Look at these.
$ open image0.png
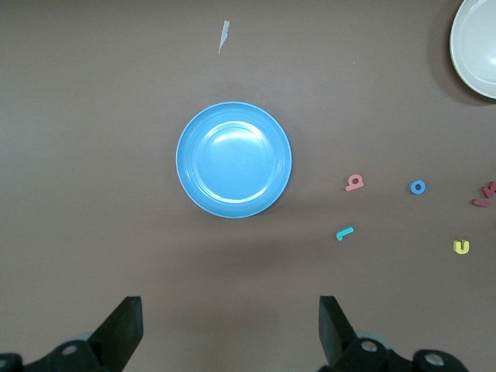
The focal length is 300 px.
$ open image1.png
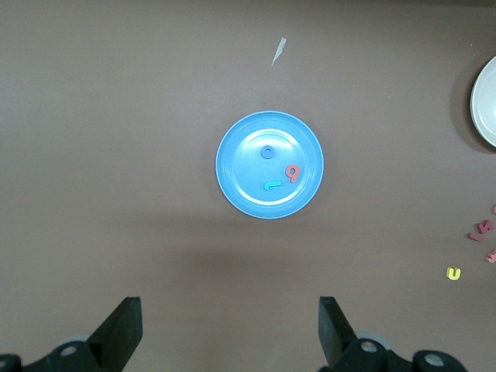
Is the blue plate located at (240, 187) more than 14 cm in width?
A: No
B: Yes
B: Yes
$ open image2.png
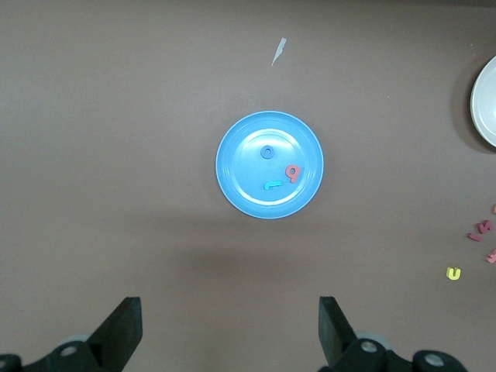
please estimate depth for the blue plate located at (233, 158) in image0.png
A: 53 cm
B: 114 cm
A: 53 cm
